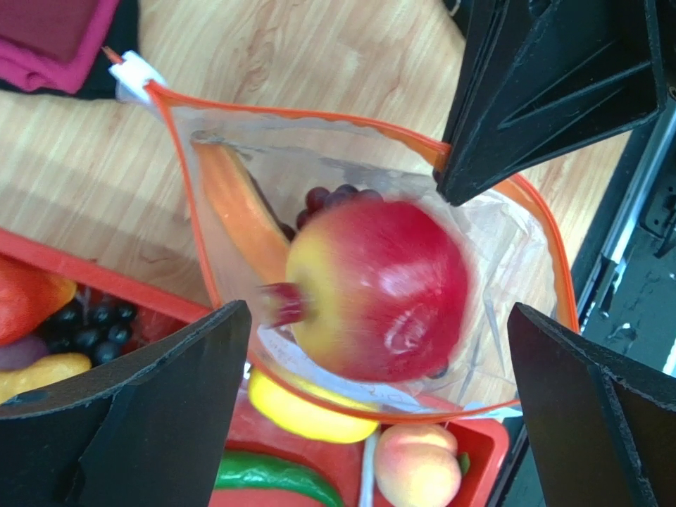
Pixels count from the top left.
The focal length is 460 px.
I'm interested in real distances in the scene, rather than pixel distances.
Q: Between the spot at (658, 486) and the spot at (322, 472), how far is it? Reply in plain English.
A: Looks like 39.4 cm.
Q: In the actual world, the spot at (667, 123) is how far from the spot at (602, 186)? Reply in plain English.
A: Estimated: 10.4 cm.
Q: does the spot at (322, 472) sit further than 20 cm away from the lens
Reply YES or NO.
A: YES
Q: How far back from the lens is the spot at (658, 486)? Reply in plain English.
A: That's 6.4 cm.
Q: what is distance of the spot at (602, 186) to the camera
Reply in plain English.
A: Its depth is about 45.9 cm.
Q: how far away is the spot at (618, 295) from the camera in this shot
Reply in plain English.
A: The depth is 46.2 cm.
